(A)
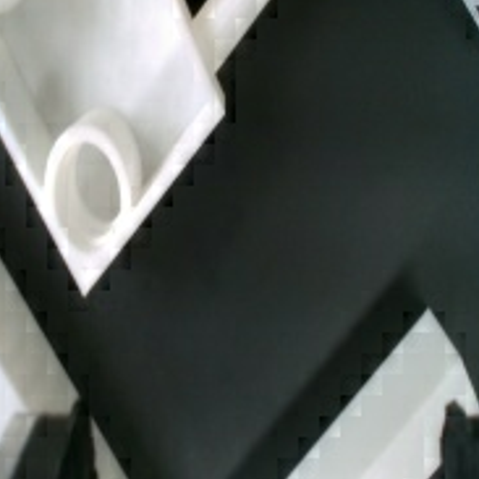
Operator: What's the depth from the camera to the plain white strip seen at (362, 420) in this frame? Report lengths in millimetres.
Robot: 203 millimetres
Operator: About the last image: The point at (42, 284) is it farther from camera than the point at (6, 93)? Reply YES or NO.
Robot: YES
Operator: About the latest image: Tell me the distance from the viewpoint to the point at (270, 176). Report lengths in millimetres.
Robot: 192 millimetres
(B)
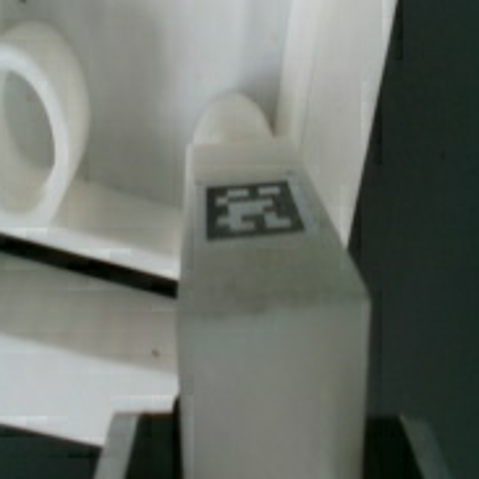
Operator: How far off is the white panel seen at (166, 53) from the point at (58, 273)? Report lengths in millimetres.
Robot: 60 millimetres
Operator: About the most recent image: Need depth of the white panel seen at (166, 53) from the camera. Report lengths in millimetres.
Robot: 145 millimetres
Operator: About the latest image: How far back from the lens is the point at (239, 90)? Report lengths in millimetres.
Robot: 150 millimetres
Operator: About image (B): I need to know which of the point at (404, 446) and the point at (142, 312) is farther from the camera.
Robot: the point at (142, 312)
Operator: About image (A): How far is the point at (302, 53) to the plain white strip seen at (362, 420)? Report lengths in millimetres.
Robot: 103 millimetres
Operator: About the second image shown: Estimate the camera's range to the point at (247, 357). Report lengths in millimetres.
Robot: 67 millimetres
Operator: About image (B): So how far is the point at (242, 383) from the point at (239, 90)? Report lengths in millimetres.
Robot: 93 millimetres
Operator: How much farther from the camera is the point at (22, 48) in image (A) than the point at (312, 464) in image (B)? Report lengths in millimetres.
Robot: 103 millimetres
